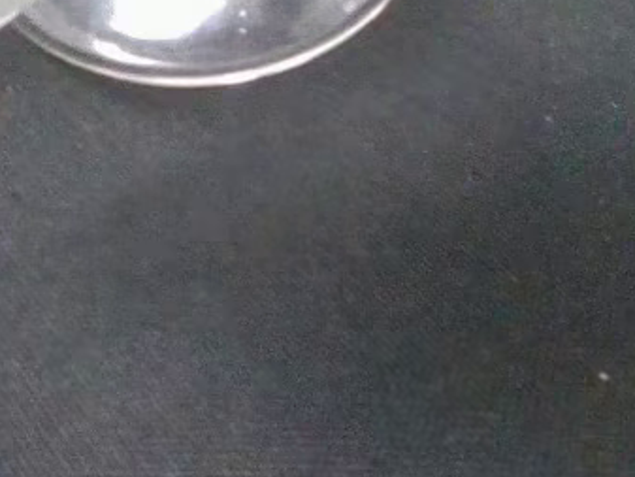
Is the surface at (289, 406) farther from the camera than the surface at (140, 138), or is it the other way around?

surface at (140, 138)

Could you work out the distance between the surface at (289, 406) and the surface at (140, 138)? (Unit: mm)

44

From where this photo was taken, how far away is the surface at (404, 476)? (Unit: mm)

117

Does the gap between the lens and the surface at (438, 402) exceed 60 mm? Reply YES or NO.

YES

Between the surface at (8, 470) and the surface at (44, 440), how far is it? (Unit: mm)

5

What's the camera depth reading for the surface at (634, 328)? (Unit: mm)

132

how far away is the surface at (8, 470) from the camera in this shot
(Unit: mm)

114

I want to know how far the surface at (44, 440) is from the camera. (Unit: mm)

117

